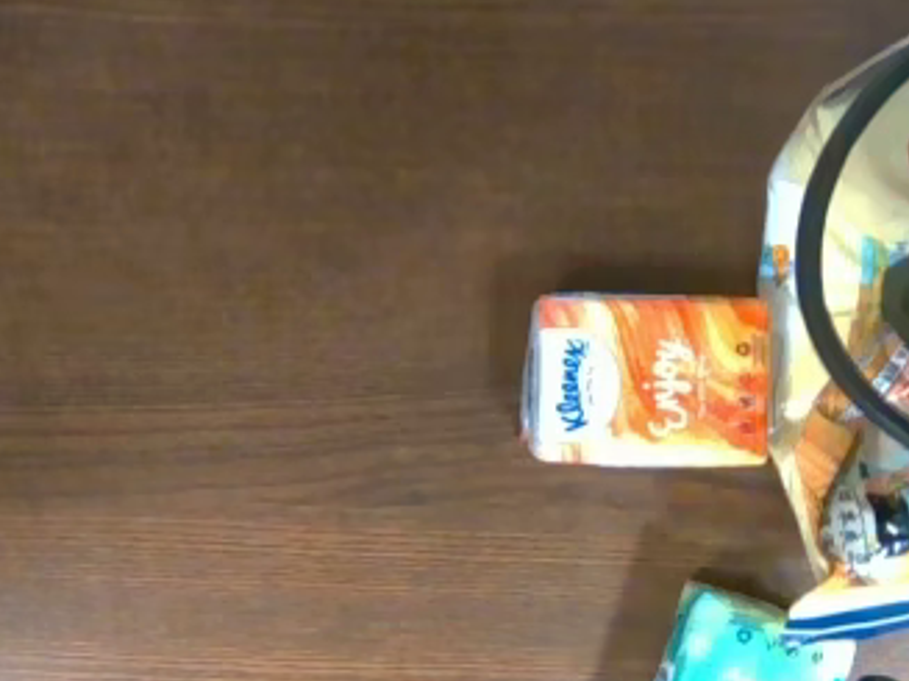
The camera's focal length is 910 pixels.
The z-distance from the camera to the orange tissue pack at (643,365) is 11.4 inches.
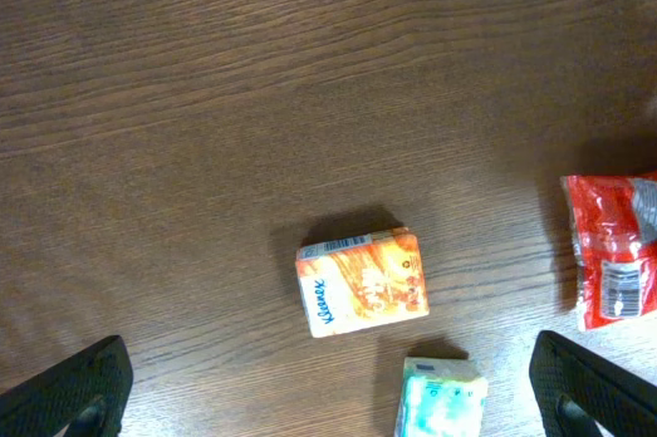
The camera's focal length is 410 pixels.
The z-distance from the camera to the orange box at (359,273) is 9.8 inches.
